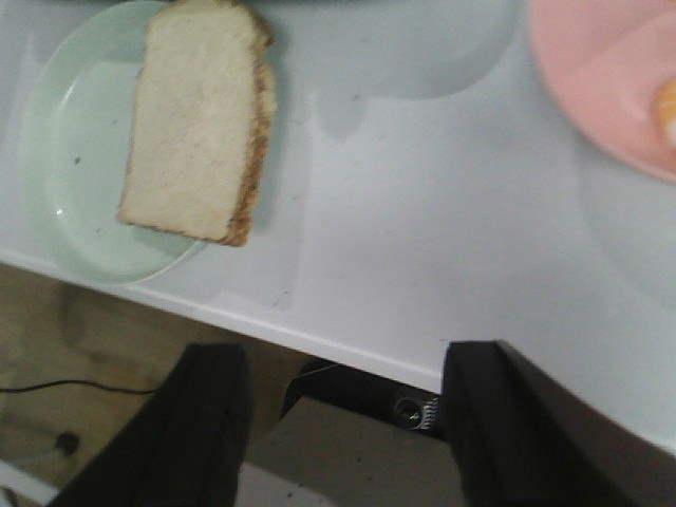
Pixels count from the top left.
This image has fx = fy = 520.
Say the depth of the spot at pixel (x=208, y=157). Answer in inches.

11.3 inches.

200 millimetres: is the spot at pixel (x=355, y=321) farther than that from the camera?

Yes.

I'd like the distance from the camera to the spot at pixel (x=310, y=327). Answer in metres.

0.286 metres.

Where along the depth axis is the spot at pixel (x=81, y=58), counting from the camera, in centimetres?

36.7 centimetres.

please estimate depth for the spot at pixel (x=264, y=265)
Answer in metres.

0.302 metres.

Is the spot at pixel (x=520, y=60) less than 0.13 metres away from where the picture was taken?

No.

